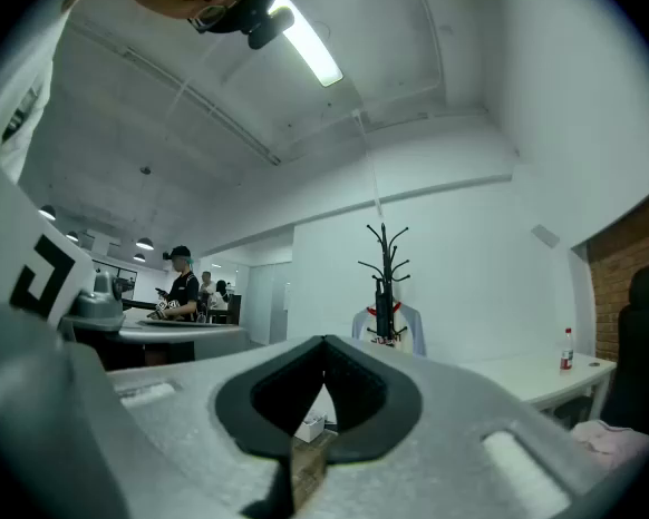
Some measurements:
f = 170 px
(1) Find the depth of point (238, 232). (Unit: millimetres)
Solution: about 2874 millimetres
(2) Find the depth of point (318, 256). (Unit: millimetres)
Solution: about 1843 millimetres
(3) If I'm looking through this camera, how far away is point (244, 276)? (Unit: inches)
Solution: about 215.8 inches
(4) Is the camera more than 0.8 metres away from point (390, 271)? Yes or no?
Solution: yes
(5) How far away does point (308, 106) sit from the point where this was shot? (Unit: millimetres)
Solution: about 1763 millimetres
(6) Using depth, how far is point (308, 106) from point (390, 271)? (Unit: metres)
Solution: about 2.345 metres
